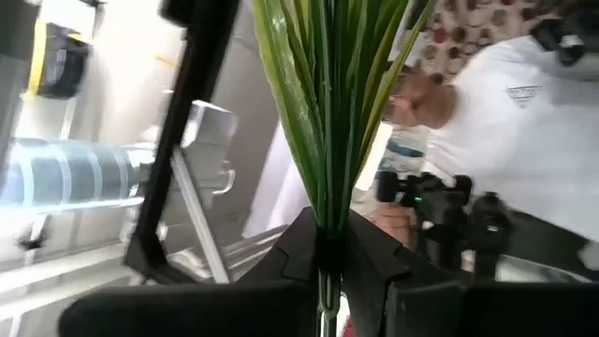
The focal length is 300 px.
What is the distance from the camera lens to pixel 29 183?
1.206 metres

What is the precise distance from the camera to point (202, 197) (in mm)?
556

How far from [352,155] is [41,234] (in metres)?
2.295

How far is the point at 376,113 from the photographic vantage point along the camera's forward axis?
0.091 m

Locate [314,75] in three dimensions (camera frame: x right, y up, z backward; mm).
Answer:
(2, 27, -87)

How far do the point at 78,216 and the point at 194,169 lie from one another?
6.031 ft

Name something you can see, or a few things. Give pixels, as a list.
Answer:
- white shirt (505, 122)

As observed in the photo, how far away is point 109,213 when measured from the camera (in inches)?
82.89

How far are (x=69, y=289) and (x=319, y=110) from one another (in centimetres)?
240.9

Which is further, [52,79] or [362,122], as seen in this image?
[52,79]

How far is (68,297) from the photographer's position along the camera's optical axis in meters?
1.839

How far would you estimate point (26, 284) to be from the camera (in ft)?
5.410

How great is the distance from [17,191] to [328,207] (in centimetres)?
157.8

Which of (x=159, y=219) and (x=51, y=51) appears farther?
(x=51, y=51)

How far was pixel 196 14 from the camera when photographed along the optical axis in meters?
0.483

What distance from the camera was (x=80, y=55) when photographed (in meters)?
1.391

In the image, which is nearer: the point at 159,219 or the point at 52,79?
the point at 159,219

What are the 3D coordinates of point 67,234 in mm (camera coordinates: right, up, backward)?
(-1482, -408, -1865)
